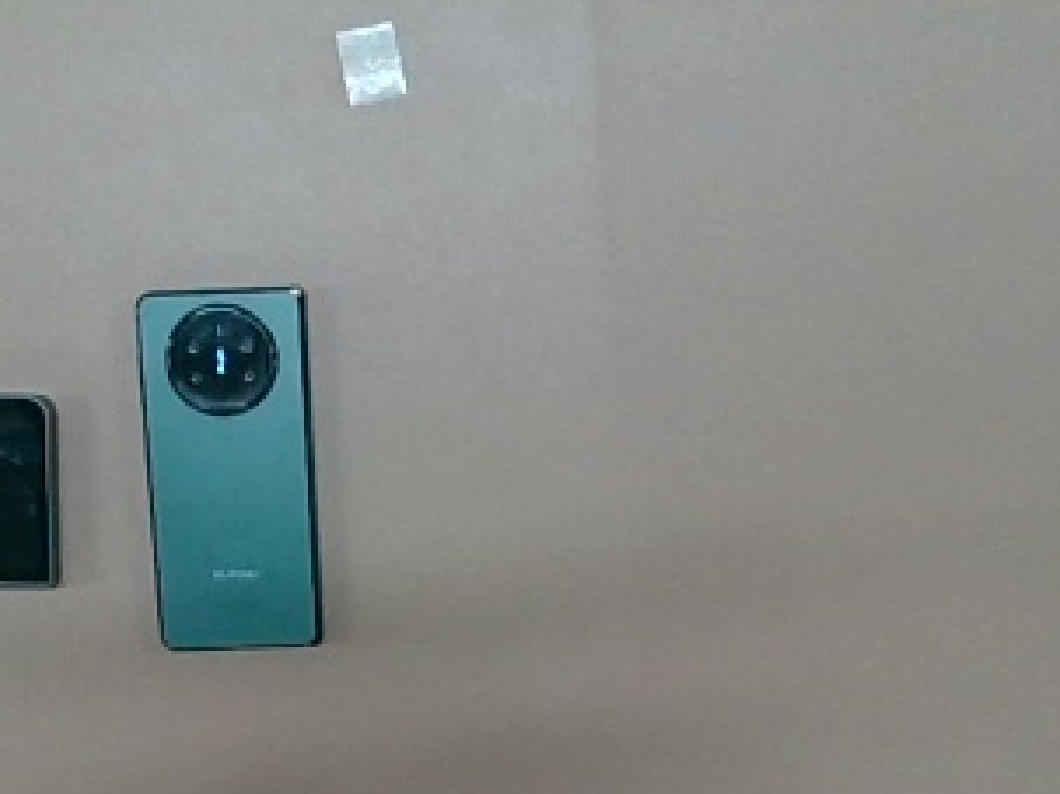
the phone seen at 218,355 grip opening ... 0.072 meters
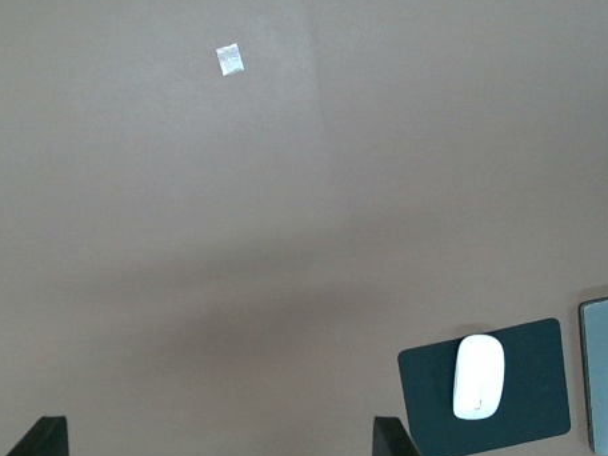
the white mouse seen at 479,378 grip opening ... 0.059 meters
